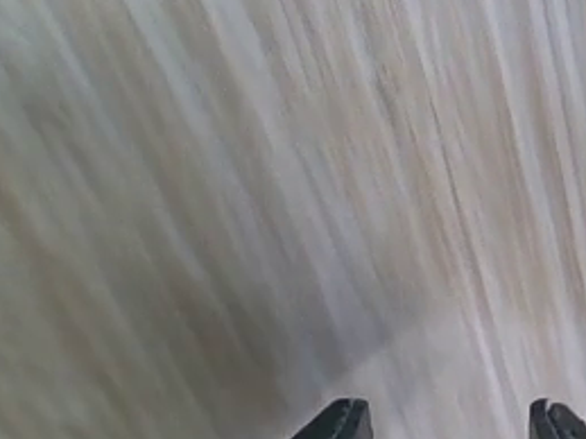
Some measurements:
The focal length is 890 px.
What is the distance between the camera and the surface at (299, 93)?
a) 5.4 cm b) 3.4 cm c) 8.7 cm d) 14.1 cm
d)
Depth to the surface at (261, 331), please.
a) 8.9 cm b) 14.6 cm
b)
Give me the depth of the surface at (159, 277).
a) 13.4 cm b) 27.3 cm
a)
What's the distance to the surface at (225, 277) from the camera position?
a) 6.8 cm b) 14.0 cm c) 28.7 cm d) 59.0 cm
b)
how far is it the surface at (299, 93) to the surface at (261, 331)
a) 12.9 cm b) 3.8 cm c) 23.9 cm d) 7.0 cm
b)
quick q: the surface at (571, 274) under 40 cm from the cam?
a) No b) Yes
b)
